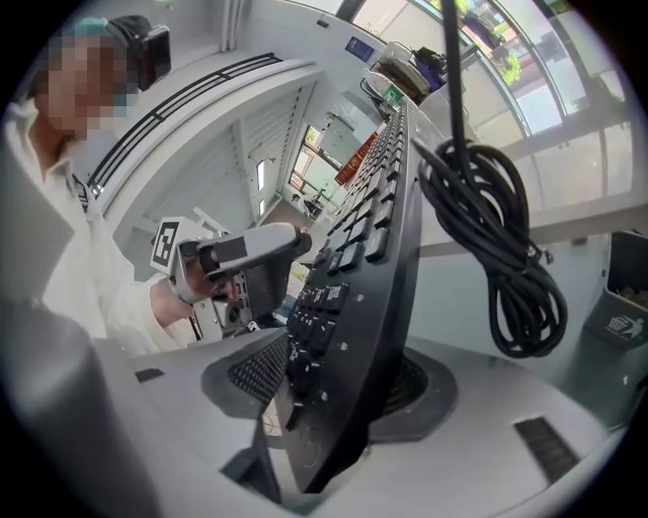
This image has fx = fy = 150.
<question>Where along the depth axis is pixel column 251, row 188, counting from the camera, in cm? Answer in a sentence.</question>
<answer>The estimated depth of pixel column 251, row 188 from the camera is 393.0 centimetres.</answer>
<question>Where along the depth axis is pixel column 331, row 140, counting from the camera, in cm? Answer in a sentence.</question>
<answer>The estimated depth of pixel column 331, row 140 from the camera is 293.5 centimetres.</answer>
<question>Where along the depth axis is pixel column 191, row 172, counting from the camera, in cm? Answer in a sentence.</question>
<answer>The estimated depth of pixel column 191, row 172 from the camera is 179.4 centimetres.</answer>
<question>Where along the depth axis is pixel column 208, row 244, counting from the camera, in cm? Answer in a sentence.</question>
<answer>The estimated depth of pixel column 208, row 244 from the camera is 12.5 centimetres.</answer>
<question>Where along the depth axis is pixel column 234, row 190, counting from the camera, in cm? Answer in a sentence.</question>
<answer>The estimated depth of pixel column 234, row 190 from the camera is 339.4 centimetres.</answer>
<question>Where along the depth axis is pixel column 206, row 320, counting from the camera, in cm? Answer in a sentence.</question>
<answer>The estimated depth of pixel column 206, row 320 from the camera is 12.9 centimetres.</answer>
